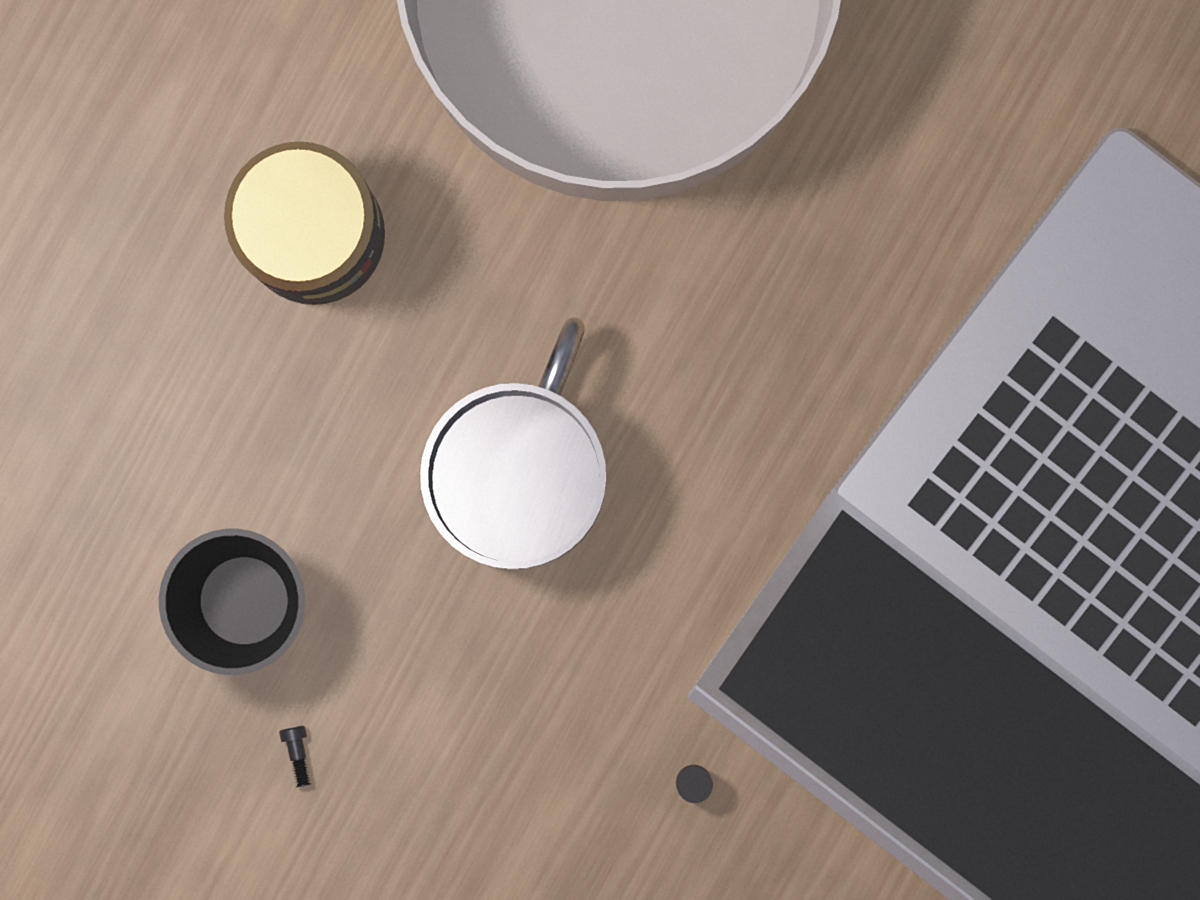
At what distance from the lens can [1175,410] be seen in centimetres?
221.3

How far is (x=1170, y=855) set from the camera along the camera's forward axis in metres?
2.15

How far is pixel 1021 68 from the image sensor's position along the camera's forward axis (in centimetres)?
223.0

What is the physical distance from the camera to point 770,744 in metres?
2.04

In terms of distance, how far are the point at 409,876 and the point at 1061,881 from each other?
0.32 meters

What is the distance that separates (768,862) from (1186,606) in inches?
8.95

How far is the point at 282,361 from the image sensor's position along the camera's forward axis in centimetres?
222.7

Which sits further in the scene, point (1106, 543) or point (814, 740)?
point (1106, 543)

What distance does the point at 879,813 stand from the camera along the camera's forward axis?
80.69 inches

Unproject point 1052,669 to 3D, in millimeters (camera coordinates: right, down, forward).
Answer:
(209, 101, 2205)

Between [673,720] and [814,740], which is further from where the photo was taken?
[673,720]

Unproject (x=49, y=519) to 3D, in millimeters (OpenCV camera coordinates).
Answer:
(-256, 32, 2225)

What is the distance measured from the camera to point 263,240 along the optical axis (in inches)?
82.91

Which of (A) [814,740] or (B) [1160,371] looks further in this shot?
(B) [1160,371]

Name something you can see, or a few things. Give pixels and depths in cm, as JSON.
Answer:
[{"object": "cylinder", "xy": [694, 783], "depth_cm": 219.6}, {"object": "can", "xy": [304, 223], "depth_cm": 210.6}]

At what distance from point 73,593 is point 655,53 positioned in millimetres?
370

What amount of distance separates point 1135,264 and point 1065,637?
0.18 m

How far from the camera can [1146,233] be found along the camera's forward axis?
87.25 inches
